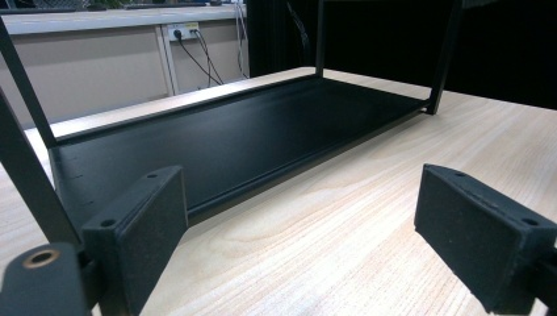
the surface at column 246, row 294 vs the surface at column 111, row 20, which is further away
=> surface at column 111, row 20
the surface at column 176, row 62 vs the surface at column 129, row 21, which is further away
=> surface at column 176, row 62
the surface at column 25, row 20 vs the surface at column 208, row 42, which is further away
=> surface at column 208, row 42
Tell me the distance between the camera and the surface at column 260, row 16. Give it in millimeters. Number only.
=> 1304
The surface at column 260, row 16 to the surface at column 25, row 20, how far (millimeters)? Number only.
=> 894
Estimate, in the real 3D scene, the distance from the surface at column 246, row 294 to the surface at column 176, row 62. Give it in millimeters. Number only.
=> 1400
